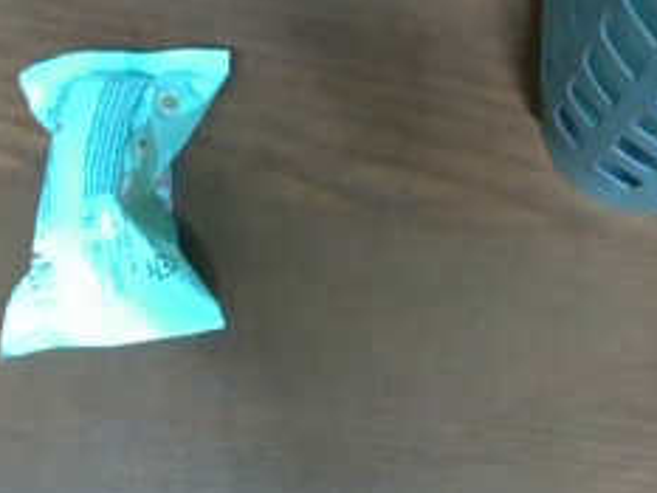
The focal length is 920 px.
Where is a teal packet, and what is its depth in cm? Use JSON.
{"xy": [108, 291], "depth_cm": 32.5}
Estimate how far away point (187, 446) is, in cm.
34.8
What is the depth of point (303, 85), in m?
0.40
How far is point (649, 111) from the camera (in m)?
0.28
